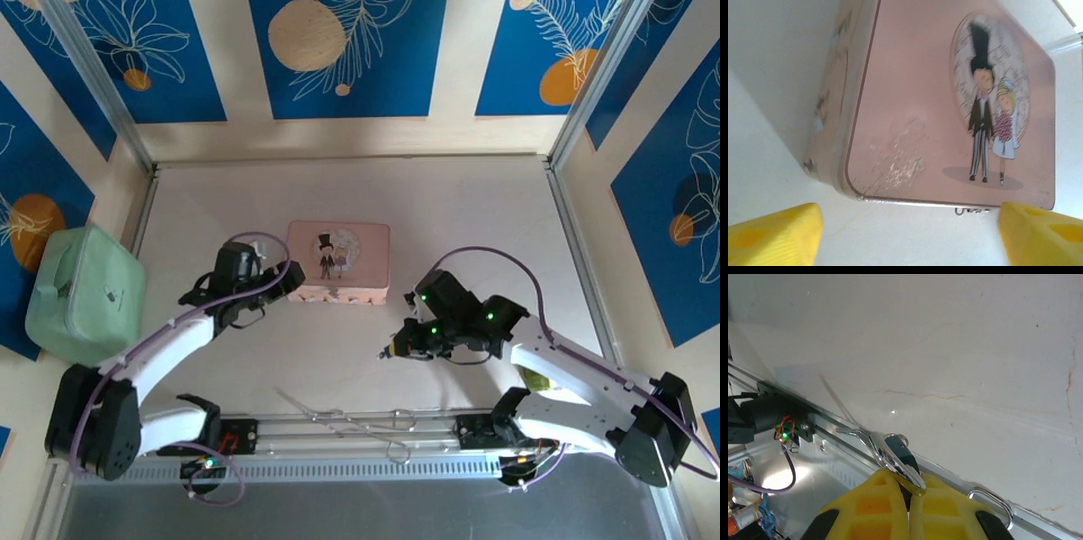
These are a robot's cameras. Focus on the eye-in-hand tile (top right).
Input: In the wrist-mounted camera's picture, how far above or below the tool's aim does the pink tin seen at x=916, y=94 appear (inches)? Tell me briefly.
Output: Roughly 1.4 in up.
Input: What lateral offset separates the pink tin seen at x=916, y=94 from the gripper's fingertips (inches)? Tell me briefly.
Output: From here, 0.2 in to the right.
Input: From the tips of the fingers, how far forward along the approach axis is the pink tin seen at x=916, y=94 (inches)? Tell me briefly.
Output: About 2.4 in.
